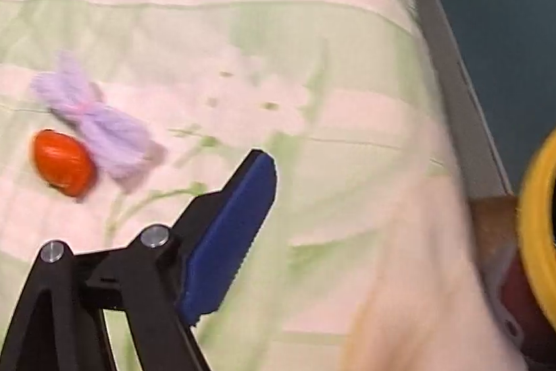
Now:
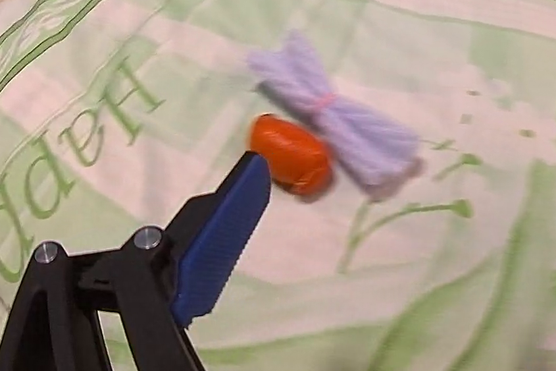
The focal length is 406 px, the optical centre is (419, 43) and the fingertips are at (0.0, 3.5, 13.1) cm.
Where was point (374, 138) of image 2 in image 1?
[116, 135]
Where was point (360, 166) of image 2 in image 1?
[104, 162]
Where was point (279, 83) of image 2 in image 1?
[54, 100]
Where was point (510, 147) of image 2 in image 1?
[251, 123]
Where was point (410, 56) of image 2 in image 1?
[175, 50]
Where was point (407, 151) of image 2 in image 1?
[139, 143]
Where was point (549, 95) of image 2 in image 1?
[304, 62]
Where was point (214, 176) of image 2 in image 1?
[20, 192]
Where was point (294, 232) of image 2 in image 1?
[71, 229]
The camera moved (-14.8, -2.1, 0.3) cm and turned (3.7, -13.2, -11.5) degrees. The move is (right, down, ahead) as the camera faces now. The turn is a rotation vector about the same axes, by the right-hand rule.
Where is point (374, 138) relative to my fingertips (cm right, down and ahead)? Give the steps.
In image 1: (116, 135)
Lens distortion: too large to triangulate
Estimated depth ≈ 26.9 cm
Right of the camera = (x − centre x) × depth / focal length = (374 − 419) × 26.9 / 406 = -3.0 cm
Down from the camera = (y − centre y) × depth / focal length = (138 − 43) × 26.9 / 406 = 6.3 cm
From the fingertips = (right, down, depth) − fingertips = (-3.0, 6.3, 26.9) − (0.0, 3.5, 13.1) = (-3.0, 2.8, 13.8) cm
Would the fingertips close on that exact spot? no
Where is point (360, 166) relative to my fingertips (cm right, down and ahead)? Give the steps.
In image 1: (104, 162)
Lens distortion: too large to triangulate
Estimated depth ≈ 25.8 cm
Right of the camera ≈ -3.9 cm
Down from the camera ≈ 8.1 cm
From the fingertips = (right, down, depth) − fingertips = (-3.9, 8.1, 25.8) − (0.0, 3.5, 13.1) = (-3.9, 4.6, 12.7) cm
Would the fingertips close on that exact spot? no
